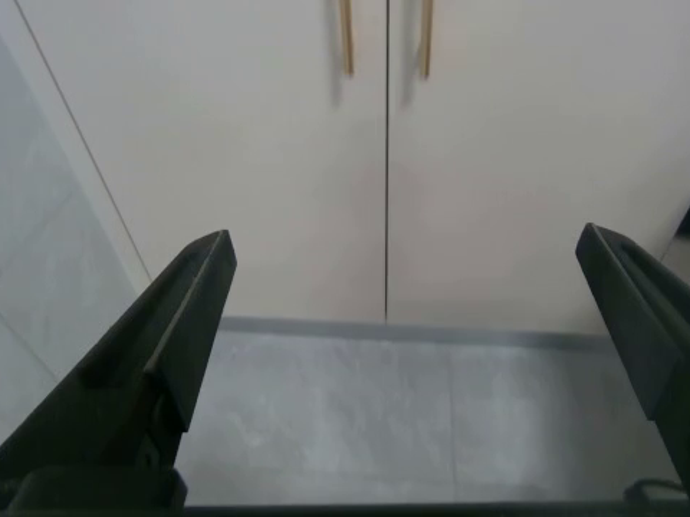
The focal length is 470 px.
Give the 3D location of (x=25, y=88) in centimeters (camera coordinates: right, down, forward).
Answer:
(-38.3, -20.5, 58.1)

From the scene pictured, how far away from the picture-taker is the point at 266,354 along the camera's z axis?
0.97 metres

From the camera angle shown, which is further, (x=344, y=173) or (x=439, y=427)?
(x=439, y=427)

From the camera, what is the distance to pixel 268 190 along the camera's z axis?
65.9 centimetres

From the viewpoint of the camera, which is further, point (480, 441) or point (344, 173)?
point (480, 441)

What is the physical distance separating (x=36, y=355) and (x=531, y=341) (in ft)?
2.74

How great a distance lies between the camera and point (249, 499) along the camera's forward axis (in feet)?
2.45

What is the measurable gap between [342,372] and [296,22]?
2.109 feet

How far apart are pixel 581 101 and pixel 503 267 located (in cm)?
28.1

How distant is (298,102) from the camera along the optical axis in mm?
560

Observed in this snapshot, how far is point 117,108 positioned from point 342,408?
60.5 centimetres

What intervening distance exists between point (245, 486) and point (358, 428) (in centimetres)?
21.0

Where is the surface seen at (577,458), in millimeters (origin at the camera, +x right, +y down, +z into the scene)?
(390, 336, 746)

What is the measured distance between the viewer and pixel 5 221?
0.56m

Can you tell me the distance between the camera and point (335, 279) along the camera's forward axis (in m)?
0.78

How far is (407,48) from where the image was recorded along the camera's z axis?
498 mm

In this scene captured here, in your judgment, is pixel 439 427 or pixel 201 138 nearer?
pixel 201 138

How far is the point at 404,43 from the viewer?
0.50 m

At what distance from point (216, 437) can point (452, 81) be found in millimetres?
700

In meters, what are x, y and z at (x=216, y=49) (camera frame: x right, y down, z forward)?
(-0.141, -0.232, 0.527)

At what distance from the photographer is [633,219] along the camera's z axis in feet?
2.03
